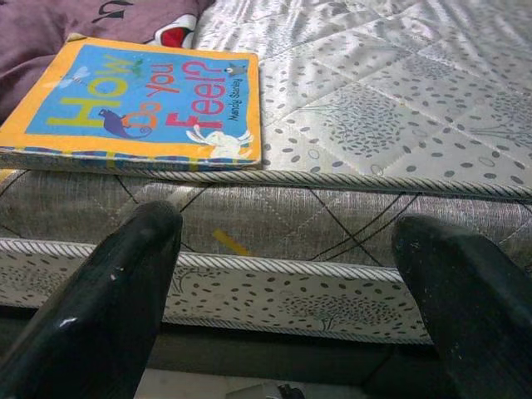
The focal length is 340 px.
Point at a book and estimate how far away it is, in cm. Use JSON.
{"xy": [142, 100], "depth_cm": 28.1}
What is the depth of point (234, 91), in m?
0.304
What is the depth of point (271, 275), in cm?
27.2
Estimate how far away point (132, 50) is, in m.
0.332
